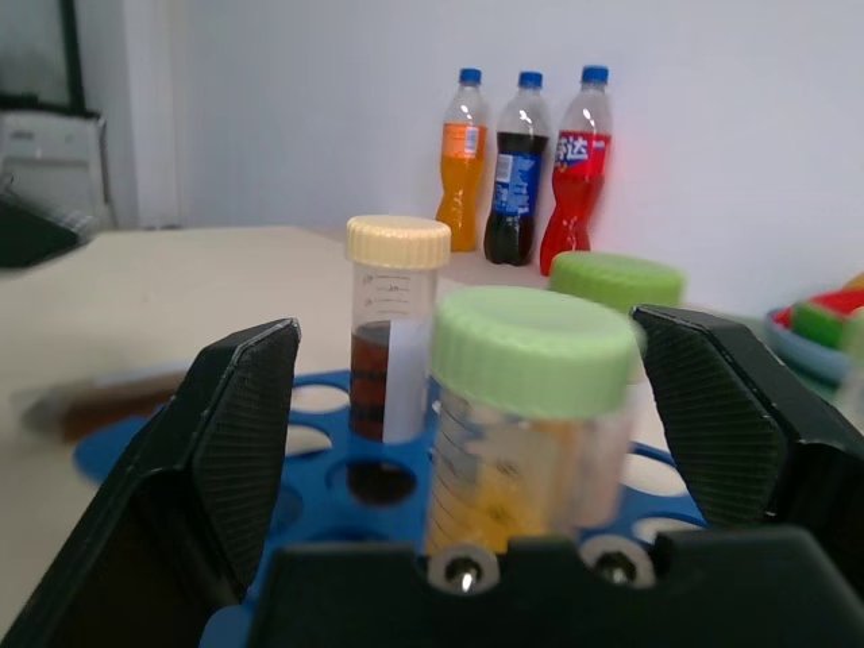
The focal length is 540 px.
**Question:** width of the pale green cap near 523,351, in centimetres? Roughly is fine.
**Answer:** Approximately 3 cm

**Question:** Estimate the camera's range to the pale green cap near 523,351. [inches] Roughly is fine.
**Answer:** Approximately 3 in

